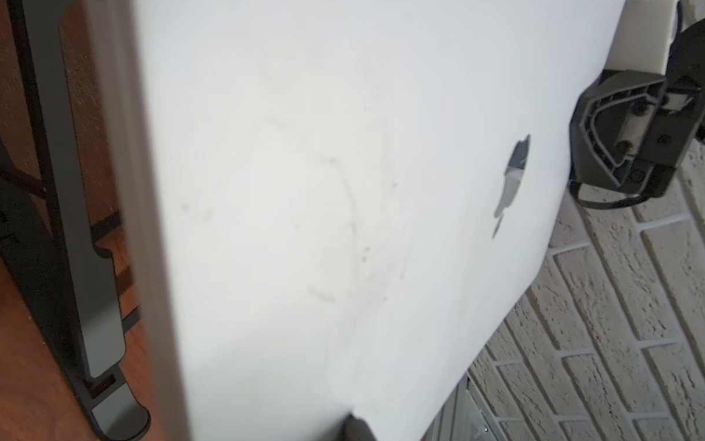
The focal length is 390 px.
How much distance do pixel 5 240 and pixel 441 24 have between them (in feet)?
0.857

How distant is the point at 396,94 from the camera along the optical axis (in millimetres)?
70

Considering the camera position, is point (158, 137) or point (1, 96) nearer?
point (158, 137)

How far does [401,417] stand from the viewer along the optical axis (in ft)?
0.428

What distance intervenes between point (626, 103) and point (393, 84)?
27.0cm

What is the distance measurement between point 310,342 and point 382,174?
32mm

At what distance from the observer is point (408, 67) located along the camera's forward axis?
2.79 inches

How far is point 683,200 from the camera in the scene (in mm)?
516

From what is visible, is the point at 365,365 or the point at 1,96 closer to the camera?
the point at 365,365

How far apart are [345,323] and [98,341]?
187 millimetres

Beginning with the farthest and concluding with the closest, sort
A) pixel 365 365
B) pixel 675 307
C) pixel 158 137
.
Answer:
pixel 675 307 > pixel 365 365 > pixel 158 137

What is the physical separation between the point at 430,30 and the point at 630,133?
0.883ft

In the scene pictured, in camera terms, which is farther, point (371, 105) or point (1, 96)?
point (1, 96)

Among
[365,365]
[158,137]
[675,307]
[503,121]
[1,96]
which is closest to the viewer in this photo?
[158,137]

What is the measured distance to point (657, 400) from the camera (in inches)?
24.81

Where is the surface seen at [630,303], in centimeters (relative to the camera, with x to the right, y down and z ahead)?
(34.7, 9.8, 58.1)

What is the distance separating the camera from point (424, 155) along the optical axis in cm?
8.9

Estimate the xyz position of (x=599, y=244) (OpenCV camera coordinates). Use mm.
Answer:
(301, 27, 560)

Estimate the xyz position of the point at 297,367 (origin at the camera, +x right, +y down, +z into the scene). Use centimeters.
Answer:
(-1.0, 2.5, 7.0)

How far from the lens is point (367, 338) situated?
0.092 metres

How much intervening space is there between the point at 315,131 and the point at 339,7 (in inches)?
0.60

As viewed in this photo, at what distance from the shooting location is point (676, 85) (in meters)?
0.311

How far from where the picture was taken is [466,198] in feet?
0.403
